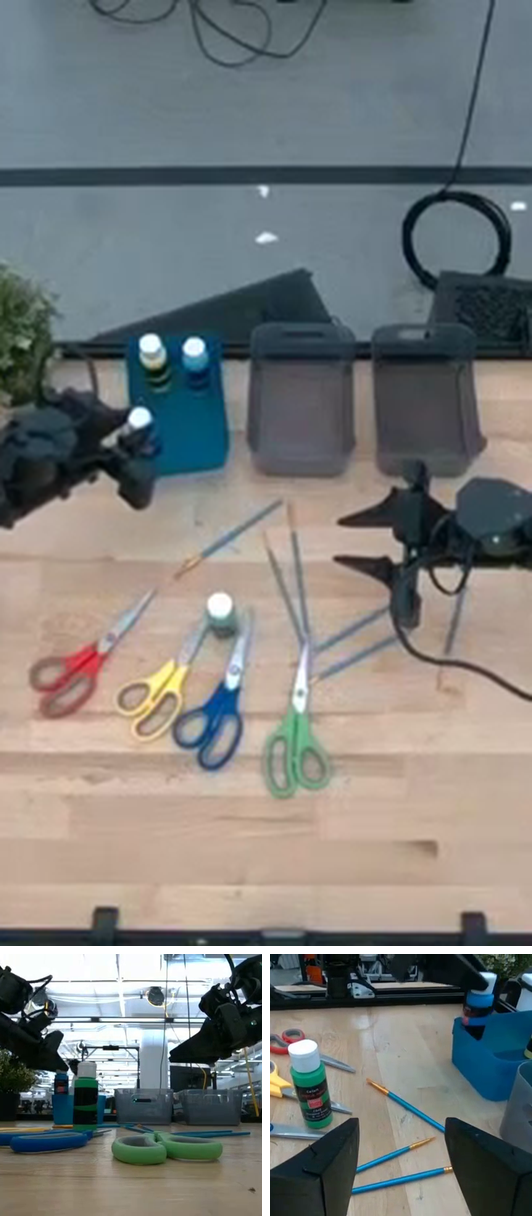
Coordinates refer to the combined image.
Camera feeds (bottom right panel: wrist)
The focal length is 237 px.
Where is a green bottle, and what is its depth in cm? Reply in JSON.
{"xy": [310, 1085], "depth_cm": 22.9}
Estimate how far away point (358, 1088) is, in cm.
32.5
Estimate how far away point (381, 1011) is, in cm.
53.7
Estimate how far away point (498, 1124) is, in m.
0.278
